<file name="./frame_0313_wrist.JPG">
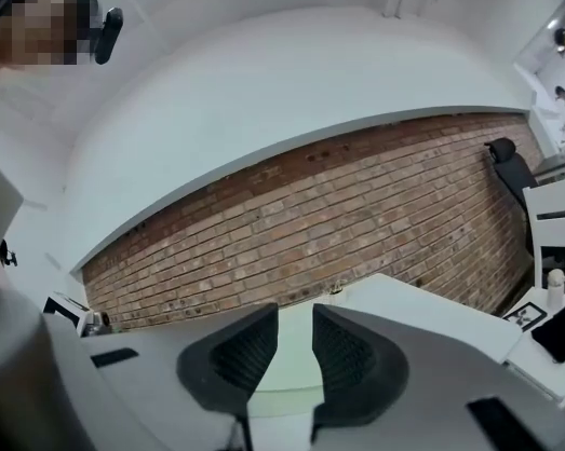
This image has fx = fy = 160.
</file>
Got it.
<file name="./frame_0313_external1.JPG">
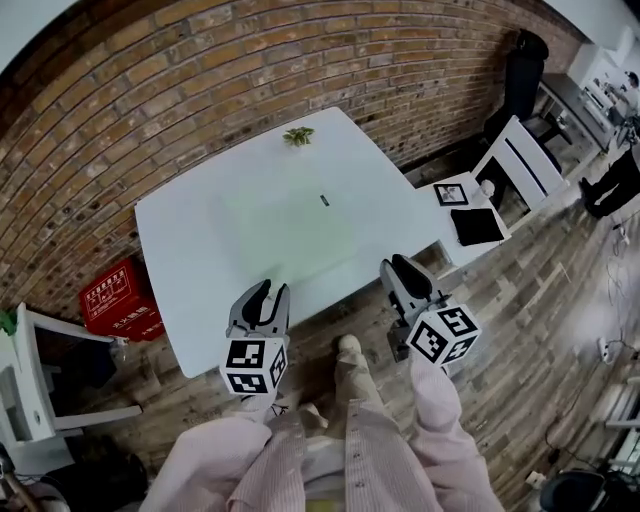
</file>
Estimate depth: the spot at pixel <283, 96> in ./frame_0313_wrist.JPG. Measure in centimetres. 68.1
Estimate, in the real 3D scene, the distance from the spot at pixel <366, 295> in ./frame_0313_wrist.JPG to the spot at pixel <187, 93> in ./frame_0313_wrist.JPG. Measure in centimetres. 143.2
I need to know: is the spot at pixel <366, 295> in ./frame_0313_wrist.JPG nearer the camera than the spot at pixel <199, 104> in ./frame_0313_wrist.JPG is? yes
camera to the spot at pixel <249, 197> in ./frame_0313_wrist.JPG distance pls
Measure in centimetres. 78.6
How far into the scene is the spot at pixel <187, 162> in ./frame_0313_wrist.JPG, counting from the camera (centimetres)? 70.6
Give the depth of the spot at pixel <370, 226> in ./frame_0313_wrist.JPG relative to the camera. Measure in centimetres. 68.1
